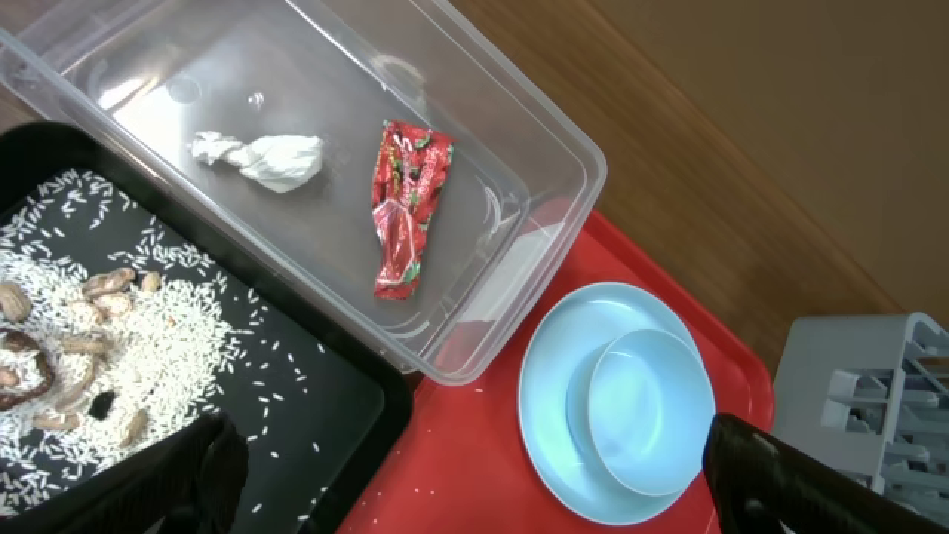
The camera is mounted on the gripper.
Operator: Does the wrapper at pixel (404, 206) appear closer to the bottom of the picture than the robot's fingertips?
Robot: no
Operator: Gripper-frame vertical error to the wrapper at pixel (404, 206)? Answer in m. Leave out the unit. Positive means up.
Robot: -0.041
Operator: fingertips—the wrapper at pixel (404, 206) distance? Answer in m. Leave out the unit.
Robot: 0.269
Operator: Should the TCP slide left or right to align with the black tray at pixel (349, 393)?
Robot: left
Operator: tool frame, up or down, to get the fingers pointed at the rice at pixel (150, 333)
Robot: down
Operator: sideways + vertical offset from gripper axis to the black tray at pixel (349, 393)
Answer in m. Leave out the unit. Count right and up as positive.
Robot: (-0.084, -0.145)
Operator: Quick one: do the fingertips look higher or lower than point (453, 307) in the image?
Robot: lower
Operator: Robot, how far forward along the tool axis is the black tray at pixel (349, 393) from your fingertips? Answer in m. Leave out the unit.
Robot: 0.180
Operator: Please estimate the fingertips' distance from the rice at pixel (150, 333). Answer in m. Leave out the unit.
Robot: 0.270
